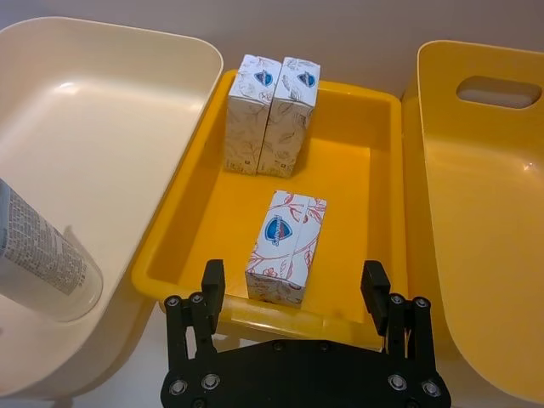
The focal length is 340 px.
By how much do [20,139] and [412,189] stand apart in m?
0.406

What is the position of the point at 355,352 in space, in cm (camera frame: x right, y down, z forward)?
(2.9, 5.1, 11.5)

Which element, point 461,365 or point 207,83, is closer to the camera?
point 461,365

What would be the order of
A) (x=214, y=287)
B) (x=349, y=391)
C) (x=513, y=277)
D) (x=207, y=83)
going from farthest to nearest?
(x=207, y=83), (x=513, y=277), (x=214, y=287), (x=349, y=391)

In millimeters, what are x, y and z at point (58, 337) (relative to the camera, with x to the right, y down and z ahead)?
(-167, 104, 257)

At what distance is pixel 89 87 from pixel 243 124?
25.2 cm

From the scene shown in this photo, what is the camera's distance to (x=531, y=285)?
30.8 cm

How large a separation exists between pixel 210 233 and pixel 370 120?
0.201 m

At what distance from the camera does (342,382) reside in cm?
10.6

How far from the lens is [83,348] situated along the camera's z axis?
18.8cm

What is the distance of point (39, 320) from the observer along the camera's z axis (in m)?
0.263

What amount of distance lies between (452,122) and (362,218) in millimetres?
159

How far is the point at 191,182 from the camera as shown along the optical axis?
0.886ft

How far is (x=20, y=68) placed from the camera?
0.376m

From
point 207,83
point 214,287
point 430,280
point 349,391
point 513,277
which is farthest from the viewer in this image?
point 207,83

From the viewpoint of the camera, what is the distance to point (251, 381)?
108 mm

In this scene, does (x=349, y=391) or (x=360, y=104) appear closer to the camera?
(x=349, y=391)

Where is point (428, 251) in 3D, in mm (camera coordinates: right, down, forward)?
(91, 28, 194)

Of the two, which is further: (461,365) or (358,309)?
(358,309)

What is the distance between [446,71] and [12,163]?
1.494 ft

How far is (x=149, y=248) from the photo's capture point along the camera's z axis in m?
0.224

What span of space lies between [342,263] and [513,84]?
0.250 meters

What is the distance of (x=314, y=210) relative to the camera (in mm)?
210
